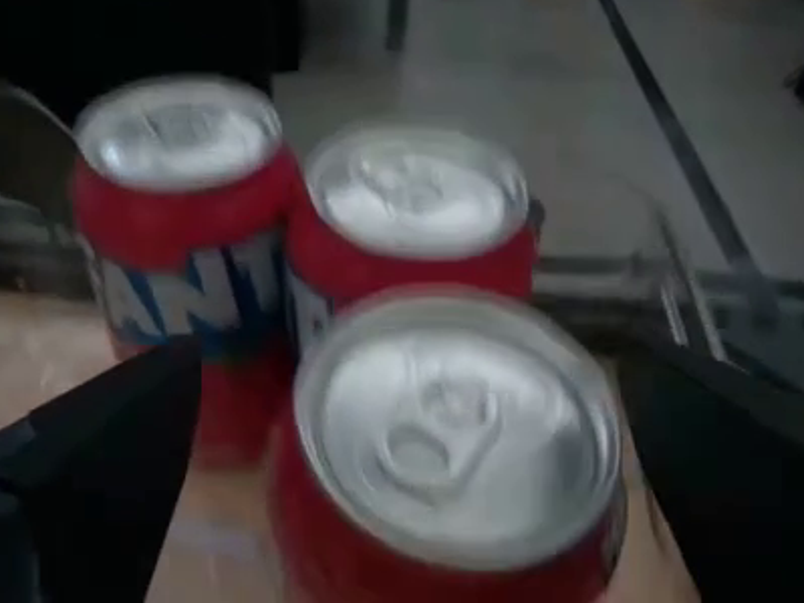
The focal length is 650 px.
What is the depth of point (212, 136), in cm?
18.1
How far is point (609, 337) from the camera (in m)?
0.278
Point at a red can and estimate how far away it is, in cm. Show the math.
Location: (408, 216)
Edges: (288, 246), (526, 194)
Size in pixels = √((526 - 288)² + (246 - 194)²) = 244 px
Physical size ≈ 6.1 cm
Distance = focal length × physical size / size in pixels = 650 × 6.1 / 244 = 16.2 cm
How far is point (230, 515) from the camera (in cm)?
22.3
